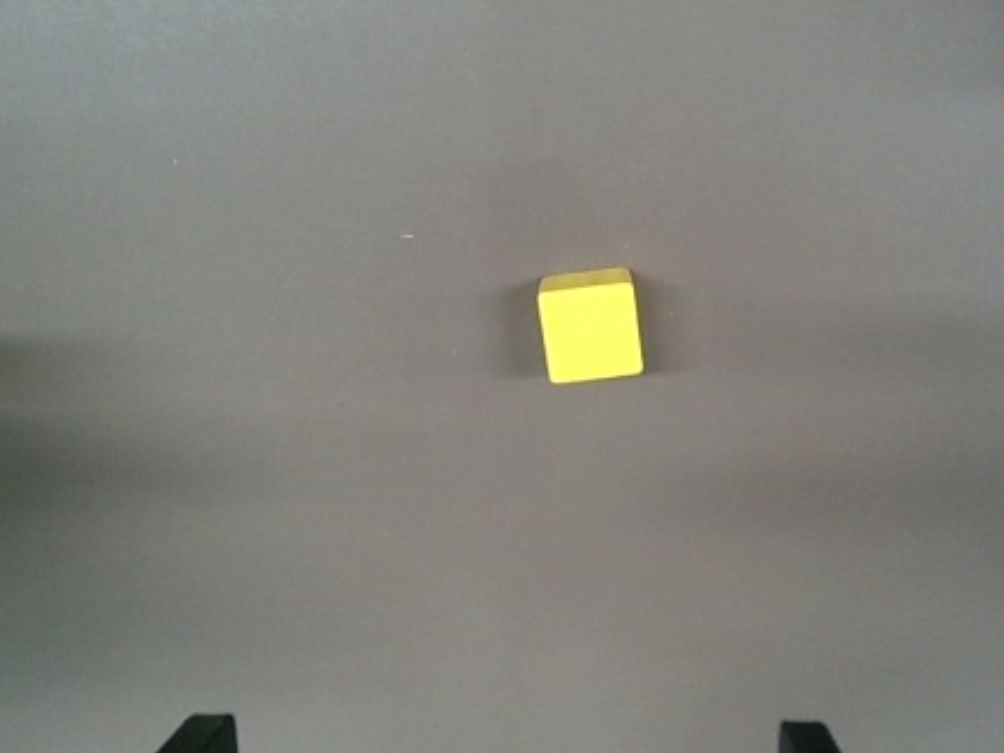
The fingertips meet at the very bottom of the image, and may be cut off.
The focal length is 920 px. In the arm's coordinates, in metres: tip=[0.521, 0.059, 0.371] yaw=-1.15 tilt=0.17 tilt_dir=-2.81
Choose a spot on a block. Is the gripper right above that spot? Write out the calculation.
Block: at (589, 328)
Going straight down, the gripper lands at: (559, 346)
Error right in the picture: about 0.015 m
Error up in the picture: about 0.010 m
Picture right, in the arm's axes = (cos(yaw), sin(yaw)) = (cos(-1.15), sin(-1.15)) = (0.408, -0.913)
Picture up, in the arm's axes = (-sin(yaw), cos(yaw)) = (0.913, 0.408)
Move = error right * picture right + error up * picture up = 0.015 * (0.408, -0.913) + 0.010 * (0.913, 0.408) = (0.015, -0.010) m
Target = tip + move = (0.521, 0.059) + (0.015, -0.010) = (0.536, 0.049) m
Distance to move = sqrt(0.015^2 + (-0.010)^2) = 0.018 m
Lined up (within 0.02 m)? 0.018 < 0.02, so yes
